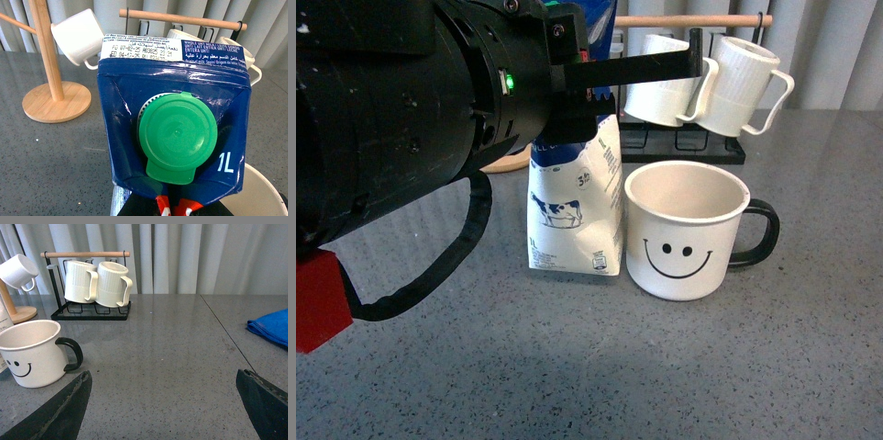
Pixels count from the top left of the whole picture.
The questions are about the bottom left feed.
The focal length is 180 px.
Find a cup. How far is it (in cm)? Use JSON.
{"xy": [34, 352], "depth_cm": 26.0}
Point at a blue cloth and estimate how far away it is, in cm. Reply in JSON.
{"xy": [269, 327], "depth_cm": 42.3}
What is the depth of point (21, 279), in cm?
48.5
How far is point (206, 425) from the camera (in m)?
0.24
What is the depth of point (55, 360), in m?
0.29
